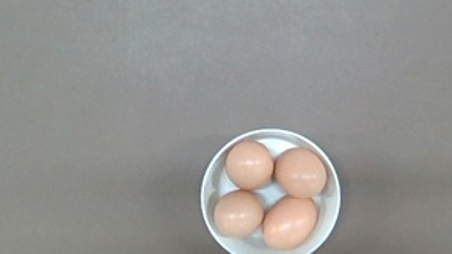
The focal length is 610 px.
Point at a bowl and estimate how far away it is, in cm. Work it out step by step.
Location: (250, 248)
Edge pixels: (201, 197), (339, 197)
Span in the image = 339 - 201 = 138 px
Real span: about 12.1 cm
Depth = focal length * real span / span in the image = 610 * 12.1 / 138 = 53.5 cm
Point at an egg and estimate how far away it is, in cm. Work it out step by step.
Location: (287, 224)
Edge pixels: (264, 222), (316, 222)
Span in the image = 316 - 264 = 52 px
Real span: about 4.5 cm
Depth = focal length * real span / span in the image = 610 * 4.5 / 52 = 52.8 cm
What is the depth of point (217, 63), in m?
0.56
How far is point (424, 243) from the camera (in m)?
0.58
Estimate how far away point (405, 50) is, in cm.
55.5
